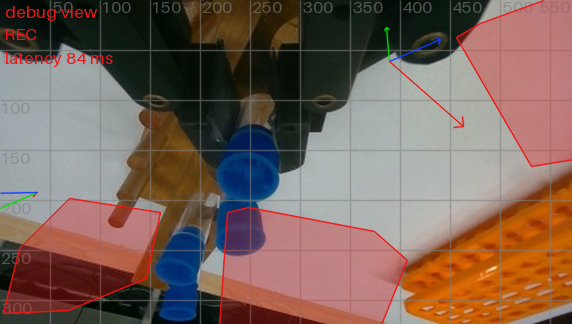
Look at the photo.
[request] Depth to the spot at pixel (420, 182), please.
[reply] 25.5 cm
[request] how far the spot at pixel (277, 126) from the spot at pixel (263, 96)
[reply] 1.4 cm
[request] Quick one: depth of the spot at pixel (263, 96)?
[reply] 8.7 cm
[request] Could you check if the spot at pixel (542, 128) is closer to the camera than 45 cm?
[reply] yes
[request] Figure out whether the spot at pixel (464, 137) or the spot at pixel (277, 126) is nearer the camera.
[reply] the spot at pixel (277, 126)
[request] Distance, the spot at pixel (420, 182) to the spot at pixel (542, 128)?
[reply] 9.4 cm
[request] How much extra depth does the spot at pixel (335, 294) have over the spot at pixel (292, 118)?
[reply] 31.9 cm
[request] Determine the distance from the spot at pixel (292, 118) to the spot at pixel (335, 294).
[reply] 37.8 cm
